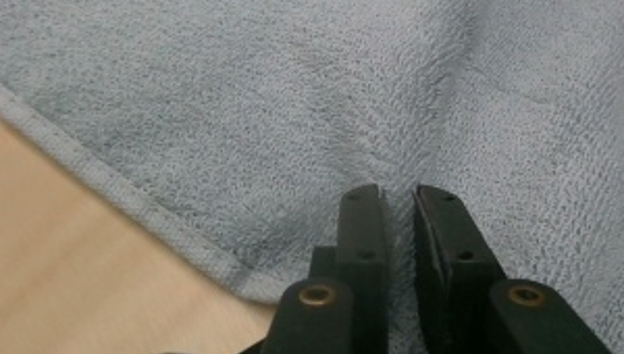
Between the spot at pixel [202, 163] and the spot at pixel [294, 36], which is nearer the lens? the spot at pixel [202, 163]
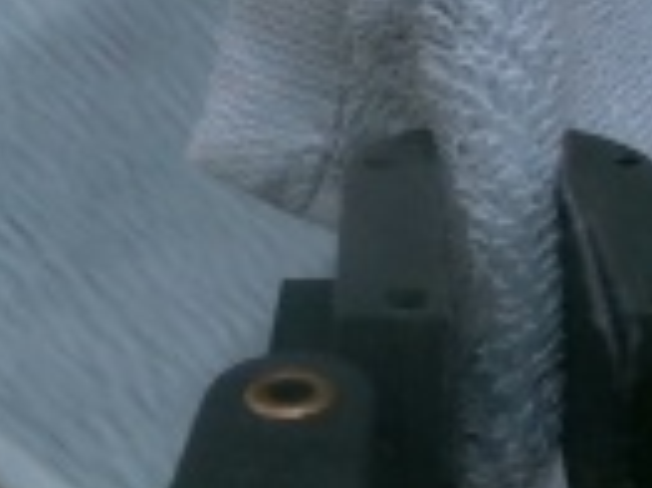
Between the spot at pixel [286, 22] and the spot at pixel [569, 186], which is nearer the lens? the spot at pixel [569, 186]
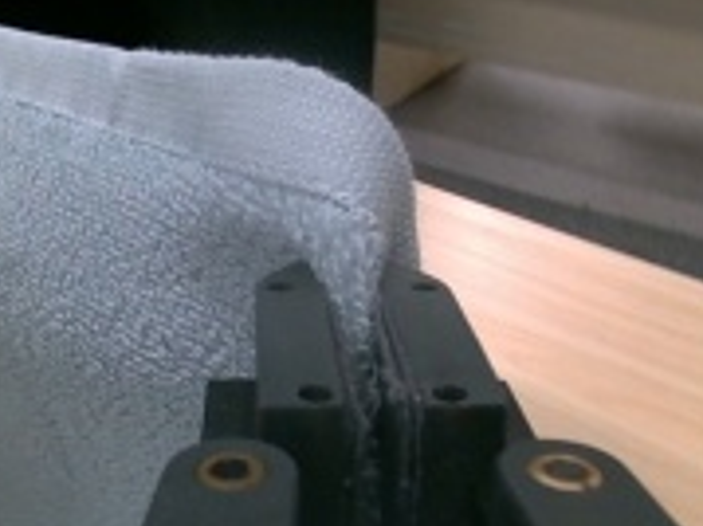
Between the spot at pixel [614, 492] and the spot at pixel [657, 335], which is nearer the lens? the spot at pixel [614, 492]
